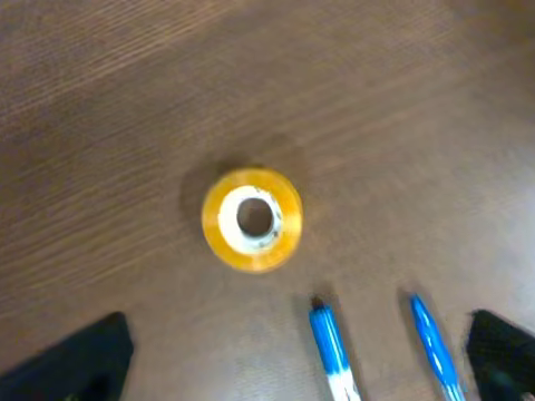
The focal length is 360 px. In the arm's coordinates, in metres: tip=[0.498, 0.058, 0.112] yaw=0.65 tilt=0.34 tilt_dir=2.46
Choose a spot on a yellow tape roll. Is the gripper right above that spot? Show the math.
Yellow tape roll: at (254, 254)
Where the gripper would land: (319, 233)
Error right in the image ~ -0.035 m
Error up in the image ~ -0.008 m
Image right, in the arm's axes = (cos(yaw), sin(yaw)) = (cos(0.65), sin(0.65)) = (0.796, 0.605)
Image up, in the arm's axes = (-sin(yaw), cos(yaw)) = (-0.605, 0.796)
Move = error right * image right + error up * image up = -0.035 * (0.796, 0.605) + (-0.008) * (-0.605, 0.796) = (-0.023, -0.028) m
Target = tip + move = (0.498, 0.058) + (-0.023, -0.028) = (0.475, 0.030) m
Length of the move = sqrt((-0.023)**2 + (-0.028)**2) = 0.036 m
Lined up (within 0.02 m)? 0.036 >= 0.02, so no
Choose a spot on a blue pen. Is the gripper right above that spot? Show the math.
Blue pen: at (438, 354)
Where the gripper would land: (319, 233)
Error right in the image ~ 0.071 m
Error up in the image ~ -0.068 m
Image right, in the arm's axes = (cos(yaw), sin(yaw)) = (cos(0.65), sin(0.65)) = (0.796, 0.605)
Image up, in the arm's axes = (-sin(yaw), cos(yaw)) = (-0.605, 0.796)
Move = error right * image right + error up * image up = 0.071 * (0.796, 0.605) + (-0.068) * (-0.605, 0.796) = (0.098, -0.011) m
Target = tip + move = (0.498, 0.058) + (0.098, -0.011) = (0.596, 0.047) m
Length of the move = sqrt(0.098**2 + (-0.011)**2) = 0.099 m
Lined up (within 0.02 m)? 0.099 >= 0.02, so no
